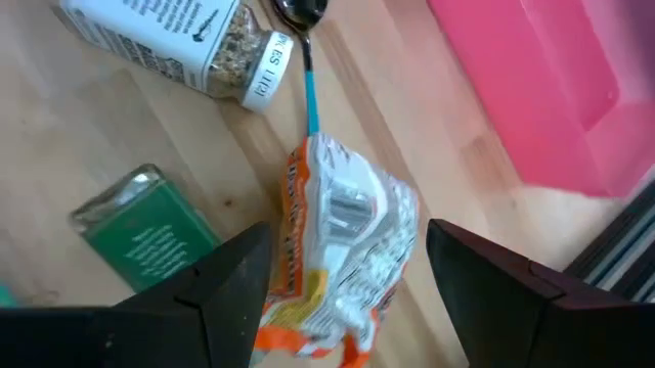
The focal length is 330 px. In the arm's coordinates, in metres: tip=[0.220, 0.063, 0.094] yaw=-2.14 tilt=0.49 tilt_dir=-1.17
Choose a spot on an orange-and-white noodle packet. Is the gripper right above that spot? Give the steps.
Orange-and-white noodle packet: pixel (343, 250)
Spot straight below the gripper: (325, 228)
Error right in the picture ≈ 0.009 m
Error up in the picture ≈ -0.010 m
Picture right, in the arm's axes = (cos(yaw), sin(yaw)) = (cos(-2.14), sin(-2.14)) = (-0.539, -0.842)
Picture up, in the arm's axes = (-sin(yaw), cos(yaw)) = (0.842, -0.539)
Move = error right * picture right + error up * picture up = 0.009 * (-0.539, -0.842) + (-0.010) * (0.842, -0.539) = (-0.013, -0.002) m
Target = tip + move = (0.220, 0.063) + (-0.013, -0.002) = (0.207, 0.061) m
Distance to move = sqrt((-0.013)^2 + (-0.002)^2) = 0.013 m
Lined up (within 0.02 m)? 0.013 < 0.02, so yes
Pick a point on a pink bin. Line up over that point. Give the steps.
Pink bin: pixel (553, 92)
Spot straight below the gripper: (325, 228)
Error right in the picture ≈ 0.168 m
Error up in the picture ≈ 0.085 m
Picture right, in the arm's axes = (cos(yaw), sin(yaw)) = (cos(-2.14), sin(-2.14)) = (-0.539, -0.842)
Picture up, in the arm's axes = (-sin(yaw), cos(yaw)) = (0.842, -0.539)
Move = error right * picture right + error up * picture up = 0.168 * (-0.539, -0.842) + 0.085 * (0.842, -0.539) = (-0.019, -0.187) m
Target = tip + move = (0.220, 0.063) + (-0.019, -0.187) = (0.201, -0.124) m
Distance to move = sqrt((-0.019)^2 + (-0.187)^2) = 0.188 m
Lined up to begin with (within 0.02 m)? 0.188 >= 0.02, so no
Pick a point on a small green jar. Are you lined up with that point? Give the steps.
Small green jar: pixel (137, 240)
Spot straight below the gripper: (325, 228)
Error right in the picture ≈ -0.079 m
Error up in the picture ≈ -0.007 m
Picture right, in the arm's axes = (cos(yaw), sin(yaw)) = (cos(-2.14), sin(-2.14)) = (-0.539, -0.842)
Picture up, in the arm's axes = (-sin(yaw), cos(yaw)) = (0.842, -0.539)
Move = error right * picture right + error up * picture up = -0.079 * (-0.539, -0.842) + (-0.007) * (0.842, -0.539) = (0.037, 0.070) m
Target = tip + move = (0.220, 0.063) + (0.037, 0.070) = (0.257, 0.133) m
Distance to move = sqrt(0.037^2 + 0.070^2) = 0.079 m
Lined up (within 0.02 m)? 0.079 >= 0.02, so no
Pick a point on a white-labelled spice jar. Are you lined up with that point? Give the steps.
White-labelled spice jar: pixel (178, 46)
Spot straight below the gripper: (325, 228)
Error right in the picture ≈ -0.064 m
Error up in the picture ≈ 0.084 m
Picture right, in the arm's axes = (cos(yaw), sin(yaw)) = (cos(-2.14), sin(-2.14)) = (-0.539, -0.842)
Picture up, in the arm's axes = (-sin(yaw), cos(yaw)) = (0.842, -0.539)
Move = error right * picture right + error up * picture up = -0.064 * (-0.539, -0.842) + 0.084 * (0.842, -0.539) = (0.105, 0.009) m
Target = tip + move = (0.220, 0.063) + (0.105, 0.009) = (0.325, 0.072) m
Distance to move = sqrt(0.105^2 + 0.009^2) = 0.105 m
Lined up (within 0.02 m)? 0.105 >= 0.02, so no
